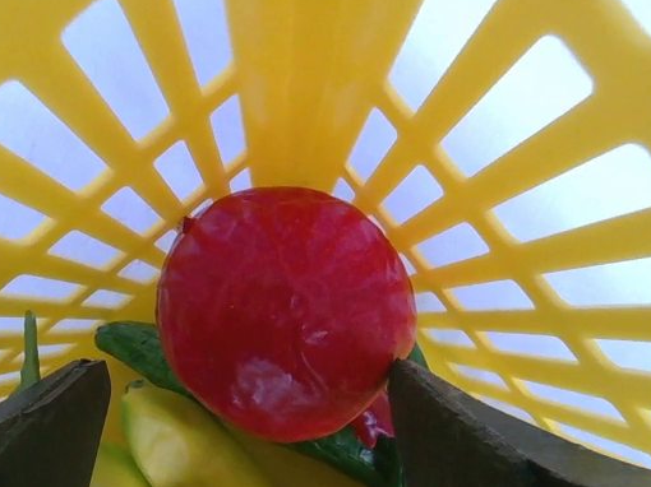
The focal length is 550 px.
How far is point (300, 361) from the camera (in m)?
0.14
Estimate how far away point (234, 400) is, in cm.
15.0
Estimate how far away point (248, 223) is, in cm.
15.0
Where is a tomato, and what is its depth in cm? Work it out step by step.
Pixel: (286, 312)
Edge pixels: (195, 395), (369, 221)
Size in the image = √((369 - 195)² + (395 - 221)²) = 246 px
Actual size ≈ 6.9 cm
Distance from the camera = focal length · actual size / size in the image = 550 · 6.9 / 246 = 15.4 cm
